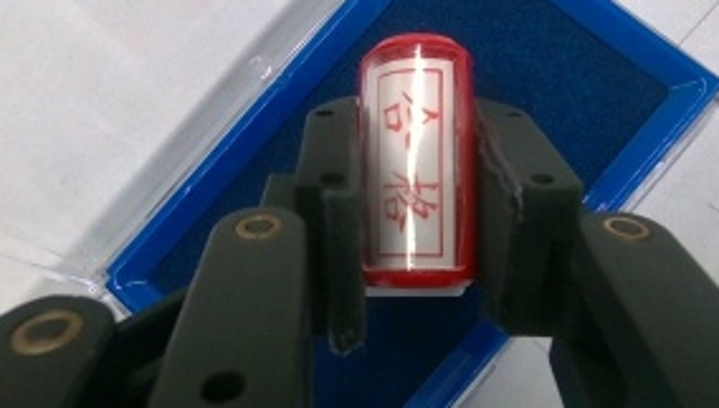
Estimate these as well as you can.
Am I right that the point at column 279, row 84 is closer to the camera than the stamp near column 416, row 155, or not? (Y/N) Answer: N
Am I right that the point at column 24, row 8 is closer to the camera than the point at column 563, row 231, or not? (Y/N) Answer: N
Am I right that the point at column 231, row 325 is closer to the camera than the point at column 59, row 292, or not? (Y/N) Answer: Y
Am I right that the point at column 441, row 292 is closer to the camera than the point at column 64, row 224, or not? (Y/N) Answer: Y
